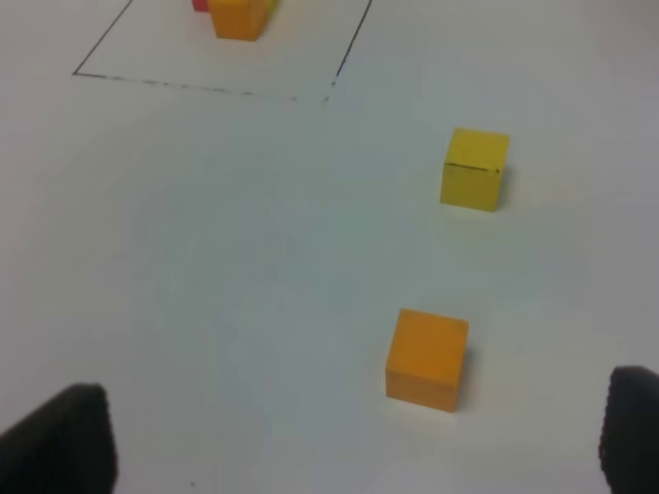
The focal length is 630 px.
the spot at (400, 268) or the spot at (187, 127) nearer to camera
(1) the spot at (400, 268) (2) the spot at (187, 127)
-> (1) the spot at (400, 268)
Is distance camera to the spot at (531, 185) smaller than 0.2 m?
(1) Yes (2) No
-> (2) No
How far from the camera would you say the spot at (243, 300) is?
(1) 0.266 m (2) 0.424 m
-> (2) 0.424 m
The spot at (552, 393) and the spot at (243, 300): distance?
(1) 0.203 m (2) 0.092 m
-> (1) 0.203 m
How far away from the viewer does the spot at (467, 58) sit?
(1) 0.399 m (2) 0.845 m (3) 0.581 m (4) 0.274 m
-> (3) 0.581 m
